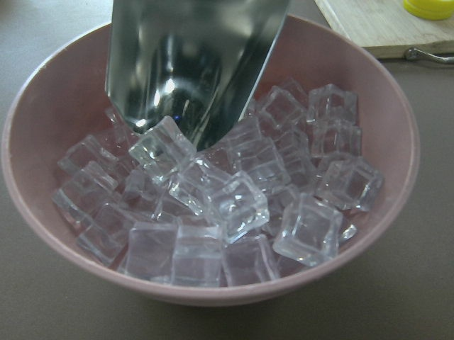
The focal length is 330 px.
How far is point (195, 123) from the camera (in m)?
0.206
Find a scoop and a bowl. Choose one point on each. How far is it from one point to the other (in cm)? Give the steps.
Scoop: pixel (188, 59), depth ≈ 19.7 cm
Bowl: pixel (60, 104), depth ≈ 20.4 cm
Offset in the image plane ≈ 8.4 cm
Depth offset = 20.4 - 19.7 = 0.7 cm
Straight-line distance = √(offset in the image plane² + depth offset²) = √(8.4² + 0.7²) = 8.4 cm
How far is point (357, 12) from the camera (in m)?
0.389
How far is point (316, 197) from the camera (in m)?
0.190
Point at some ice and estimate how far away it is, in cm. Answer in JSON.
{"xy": [309, 217], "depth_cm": 16.9}
